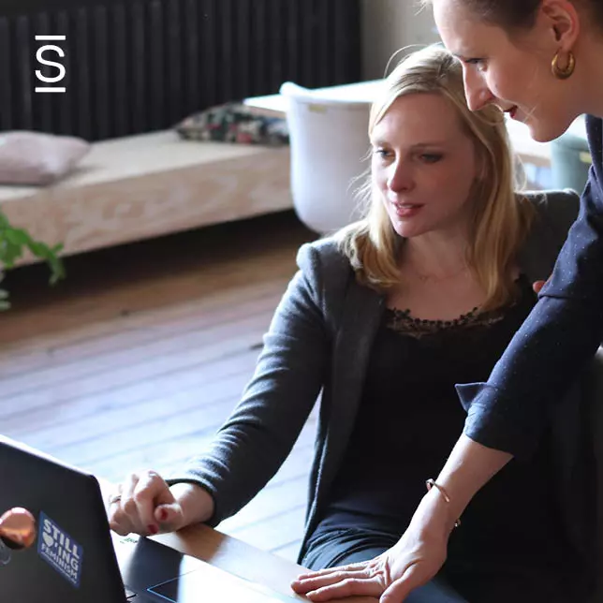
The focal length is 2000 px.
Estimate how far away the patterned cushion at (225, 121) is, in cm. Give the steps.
Opposite edges: (175, 126), (288, 133)
Physical size ≈ 37.8 cm
Size in pixels = √((288 − 175)² + (133 − 126)²) = 113 px
Depth = focal length × physical size ÷ size in pixels = 2000 × 37.8 ÷ 113 = 669.0 cm
